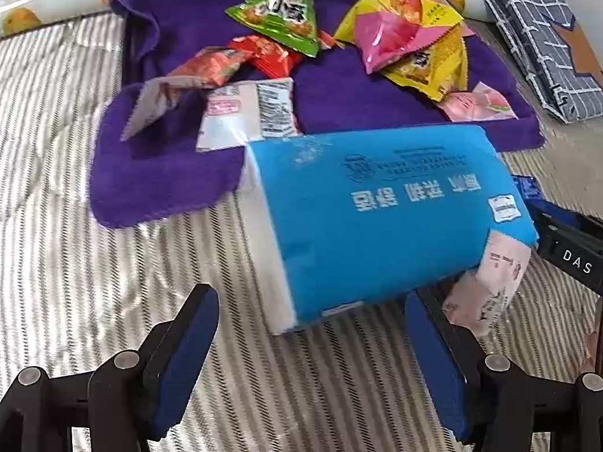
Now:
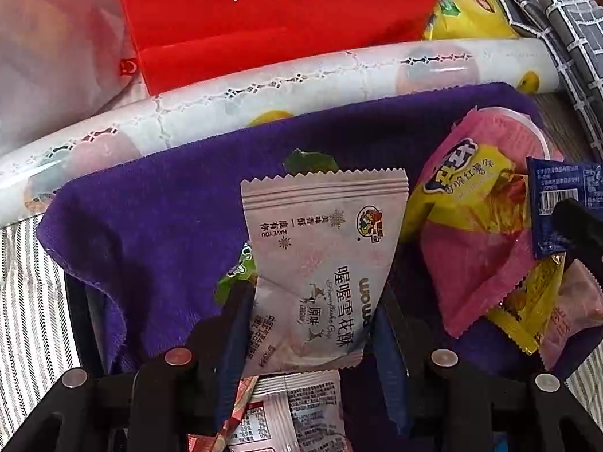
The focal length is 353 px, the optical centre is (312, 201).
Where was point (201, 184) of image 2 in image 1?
out of view
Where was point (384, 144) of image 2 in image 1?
[338, 4]
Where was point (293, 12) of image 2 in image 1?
out of view
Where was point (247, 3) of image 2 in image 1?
out of view
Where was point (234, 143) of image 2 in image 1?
out of view
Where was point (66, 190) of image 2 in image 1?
out of view
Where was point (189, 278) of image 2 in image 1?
[202, 38]
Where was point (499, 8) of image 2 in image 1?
out of view
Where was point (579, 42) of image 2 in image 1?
out of view
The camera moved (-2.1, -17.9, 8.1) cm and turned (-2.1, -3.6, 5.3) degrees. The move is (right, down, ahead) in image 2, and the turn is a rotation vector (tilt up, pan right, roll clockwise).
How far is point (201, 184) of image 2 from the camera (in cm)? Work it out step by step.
In image 1: out of view, so can't triangulate
Estimated depth ≈ 19.3 cm
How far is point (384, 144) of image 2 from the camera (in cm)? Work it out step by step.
In image 1: (338, 4)
Lens distortion: too large to triangulate
Estimated depth ≈ 23.1 cm
